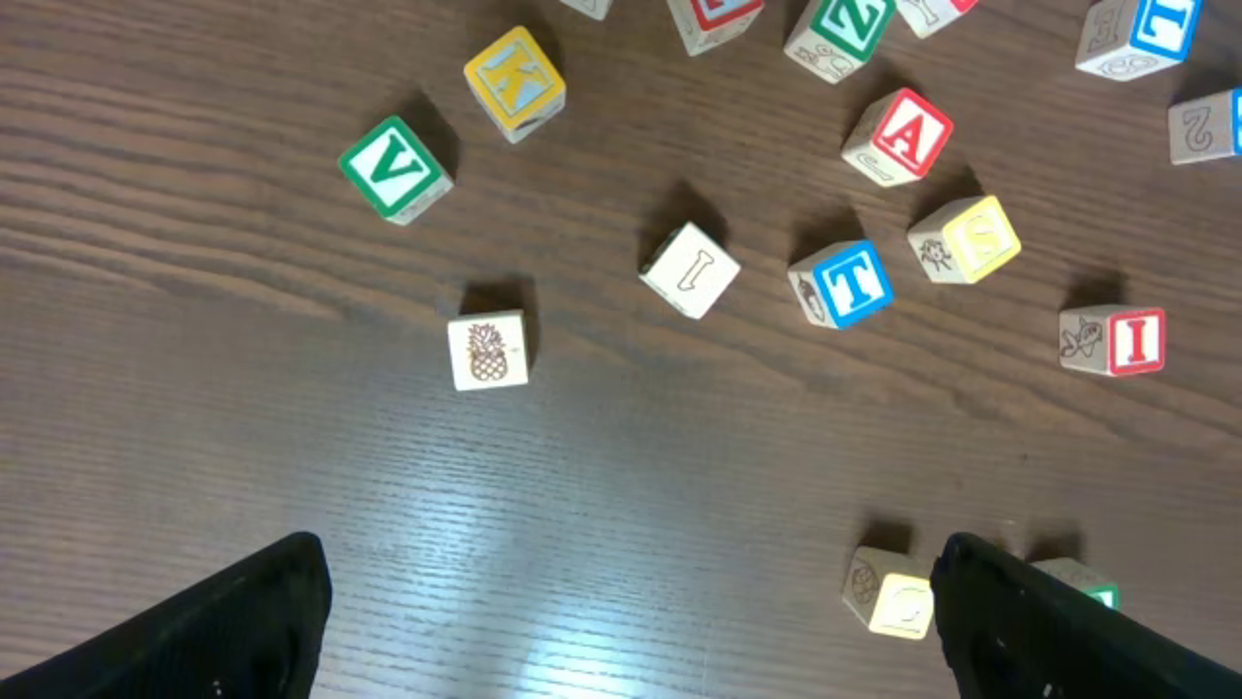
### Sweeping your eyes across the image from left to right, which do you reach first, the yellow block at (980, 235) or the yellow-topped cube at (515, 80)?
the yellow-topped cube

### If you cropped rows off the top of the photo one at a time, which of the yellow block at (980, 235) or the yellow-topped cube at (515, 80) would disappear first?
the yellow-topped cube

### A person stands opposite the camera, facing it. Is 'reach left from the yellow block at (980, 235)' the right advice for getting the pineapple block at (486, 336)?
no

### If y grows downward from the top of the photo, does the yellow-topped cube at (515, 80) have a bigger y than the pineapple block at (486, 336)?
no

